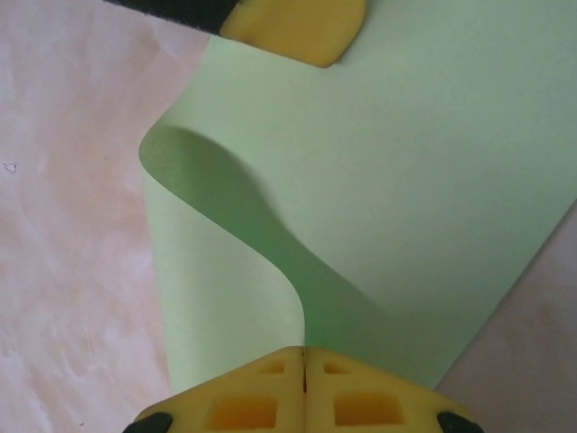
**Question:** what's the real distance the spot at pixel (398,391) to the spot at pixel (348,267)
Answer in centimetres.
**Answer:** 3.4 cm

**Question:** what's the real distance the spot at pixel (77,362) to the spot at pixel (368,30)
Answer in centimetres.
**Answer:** 13.4 cm

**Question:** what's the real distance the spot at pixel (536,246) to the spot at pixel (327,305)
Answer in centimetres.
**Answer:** 4.7 cm

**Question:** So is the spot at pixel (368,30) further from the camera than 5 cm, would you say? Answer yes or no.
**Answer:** Yes

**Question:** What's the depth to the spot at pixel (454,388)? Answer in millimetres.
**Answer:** 89 mm

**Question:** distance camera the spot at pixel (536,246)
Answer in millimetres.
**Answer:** 83 mm

